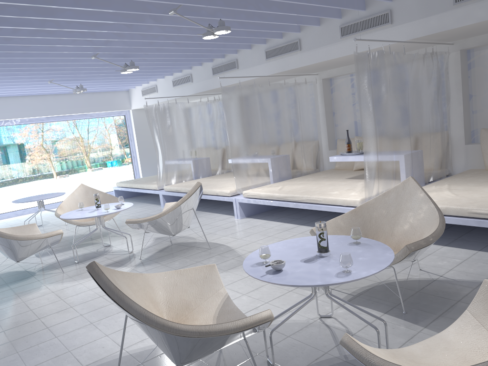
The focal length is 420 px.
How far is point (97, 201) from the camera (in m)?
4.932
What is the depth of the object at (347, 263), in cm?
206.1
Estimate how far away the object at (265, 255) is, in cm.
234.6
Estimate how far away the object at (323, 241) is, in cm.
234.6
